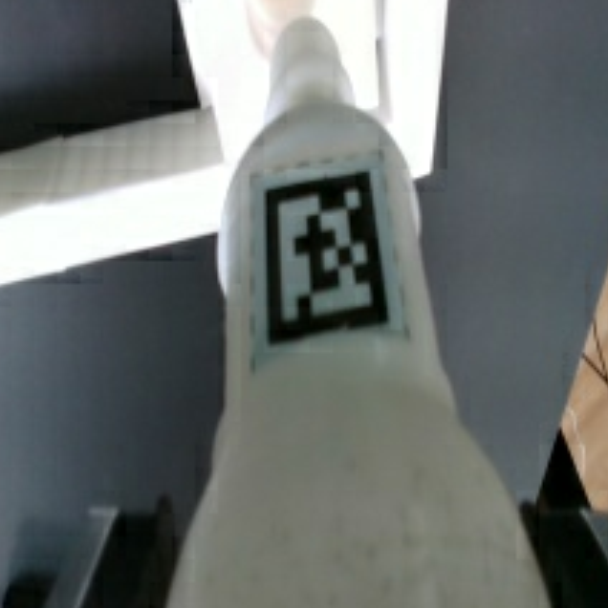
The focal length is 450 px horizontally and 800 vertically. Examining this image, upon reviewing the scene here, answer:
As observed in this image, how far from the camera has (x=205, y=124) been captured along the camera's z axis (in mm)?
209

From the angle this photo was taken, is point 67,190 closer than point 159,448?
Yes

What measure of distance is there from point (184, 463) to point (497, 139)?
22.9 cm

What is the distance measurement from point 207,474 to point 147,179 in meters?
0.16

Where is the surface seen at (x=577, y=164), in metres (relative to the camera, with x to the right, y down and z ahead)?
(0.159, -0.046, 0.261)

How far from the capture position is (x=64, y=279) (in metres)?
0.24

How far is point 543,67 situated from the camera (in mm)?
233

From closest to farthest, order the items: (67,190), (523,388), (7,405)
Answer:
1. (67,190)
2. (7,405)
3. (523,388)

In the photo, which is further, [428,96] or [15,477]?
[15,477]

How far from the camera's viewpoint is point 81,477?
1.003ft

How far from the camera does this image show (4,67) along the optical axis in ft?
0.65

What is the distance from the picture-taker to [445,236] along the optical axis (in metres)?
0.27

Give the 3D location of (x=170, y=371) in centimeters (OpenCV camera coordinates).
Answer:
(-8.1, 2.3, 27.9)

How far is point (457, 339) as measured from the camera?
1.000ft

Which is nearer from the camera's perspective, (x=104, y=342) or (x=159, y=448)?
(x=104, y=342)

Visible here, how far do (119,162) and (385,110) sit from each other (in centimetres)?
11.9

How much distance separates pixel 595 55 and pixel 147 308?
25.3 centimetres

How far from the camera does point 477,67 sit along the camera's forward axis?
228 mm

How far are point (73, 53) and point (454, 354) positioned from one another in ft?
0.81

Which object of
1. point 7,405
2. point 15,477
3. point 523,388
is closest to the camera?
point 7,405

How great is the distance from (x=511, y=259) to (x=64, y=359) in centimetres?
27.1

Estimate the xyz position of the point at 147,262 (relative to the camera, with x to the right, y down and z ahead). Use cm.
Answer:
(-8.4, -1.3, 24.6)

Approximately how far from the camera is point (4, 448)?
0.28 m
